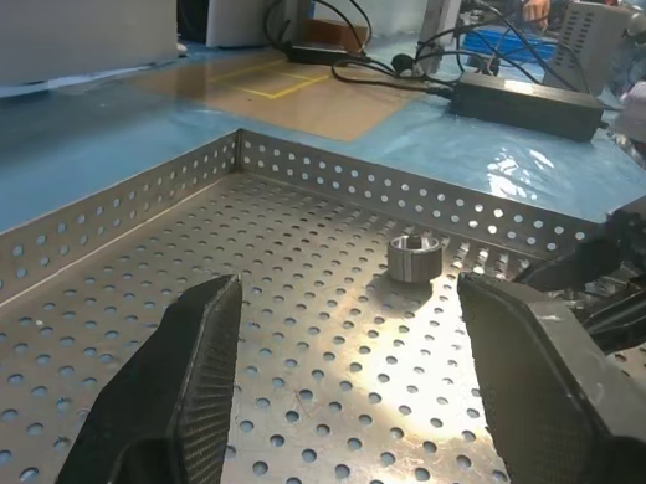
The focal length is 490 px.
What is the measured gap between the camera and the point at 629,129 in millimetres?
230

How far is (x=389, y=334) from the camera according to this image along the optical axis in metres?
0.275

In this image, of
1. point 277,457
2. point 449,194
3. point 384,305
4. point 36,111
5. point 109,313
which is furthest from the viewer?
point 36,111

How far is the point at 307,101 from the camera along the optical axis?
0.690 metres

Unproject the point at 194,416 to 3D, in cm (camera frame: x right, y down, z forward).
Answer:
(-1.8, 2.4, 6.6)

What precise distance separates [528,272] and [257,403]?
0.189 metres

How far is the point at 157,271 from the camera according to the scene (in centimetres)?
29.3

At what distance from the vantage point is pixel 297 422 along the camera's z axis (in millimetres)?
212

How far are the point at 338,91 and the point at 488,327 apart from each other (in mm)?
719

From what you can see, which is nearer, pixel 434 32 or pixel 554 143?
pixel 554 143

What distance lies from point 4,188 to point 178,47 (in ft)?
1.746

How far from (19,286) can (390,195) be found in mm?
275

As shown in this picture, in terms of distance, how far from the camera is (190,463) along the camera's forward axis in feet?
0.210

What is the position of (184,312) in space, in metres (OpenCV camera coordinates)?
(-0.023, 0.012, 0.081)

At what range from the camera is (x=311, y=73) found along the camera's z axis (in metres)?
0.855

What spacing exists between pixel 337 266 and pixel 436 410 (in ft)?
0.414

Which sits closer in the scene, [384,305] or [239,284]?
[239,284]

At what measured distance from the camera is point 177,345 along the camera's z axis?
2.87 inches

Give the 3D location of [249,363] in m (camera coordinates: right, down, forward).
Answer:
(-0.036, 0.060, 0.239)

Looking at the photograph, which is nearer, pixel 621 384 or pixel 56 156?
pixel 621 384

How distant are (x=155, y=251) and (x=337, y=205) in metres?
0.161

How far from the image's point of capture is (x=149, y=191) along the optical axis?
33.8 cm

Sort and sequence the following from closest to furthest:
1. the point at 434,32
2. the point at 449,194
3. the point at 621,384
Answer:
the point at 621,384, the point at 449,194, the point at 434,32
